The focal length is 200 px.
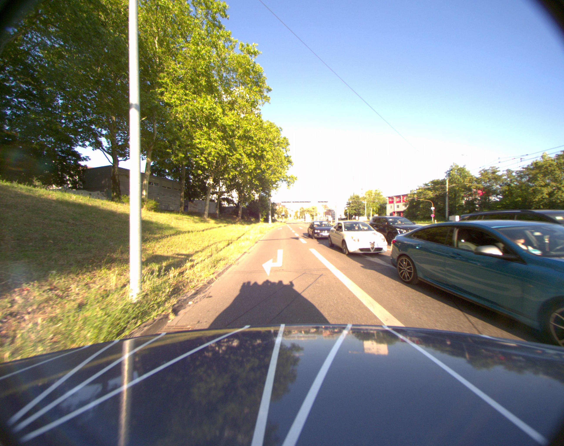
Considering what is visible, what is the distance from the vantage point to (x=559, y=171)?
31283mm

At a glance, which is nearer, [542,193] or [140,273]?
[140,273]

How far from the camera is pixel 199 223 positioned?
2025cm

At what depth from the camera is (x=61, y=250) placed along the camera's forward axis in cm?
567

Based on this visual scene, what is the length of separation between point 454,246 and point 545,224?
11.6 ft

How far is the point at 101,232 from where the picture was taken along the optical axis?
822 centimetres

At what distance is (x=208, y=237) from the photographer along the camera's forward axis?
558 inches

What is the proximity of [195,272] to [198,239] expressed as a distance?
682 cm

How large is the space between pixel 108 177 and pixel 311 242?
96.7ft

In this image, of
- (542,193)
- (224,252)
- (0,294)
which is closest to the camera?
(0,294)

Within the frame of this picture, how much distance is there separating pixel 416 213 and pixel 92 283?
69067 millimetres

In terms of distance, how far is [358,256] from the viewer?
784cm

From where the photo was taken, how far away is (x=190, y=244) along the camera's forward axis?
34.4 ft

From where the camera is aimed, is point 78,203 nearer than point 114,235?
No

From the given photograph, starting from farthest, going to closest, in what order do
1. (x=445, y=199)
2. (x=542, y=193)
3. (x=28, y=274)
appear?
1. (x=445, y=199)
2. (x=542, y=193)
3. (x=28, y=274)

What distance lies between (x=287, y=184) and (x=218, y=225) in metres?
26.5

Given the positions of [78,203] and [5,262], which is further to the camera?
[78,203]

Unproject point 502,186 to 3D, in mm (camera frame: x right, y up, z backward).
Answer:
(45855, 8193, -41458)

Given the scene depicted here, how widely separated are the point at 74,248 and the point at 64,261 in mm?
1300

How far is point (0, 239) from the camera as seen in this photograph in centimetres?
523

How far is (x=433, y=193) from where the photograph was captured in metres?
55.3

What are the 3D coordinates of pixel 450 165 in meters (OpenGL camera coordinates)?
(43.18, 15.25, -50.95)

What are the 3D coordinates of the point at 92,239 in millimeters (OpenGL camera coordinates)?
(-6573, -506, -6815)
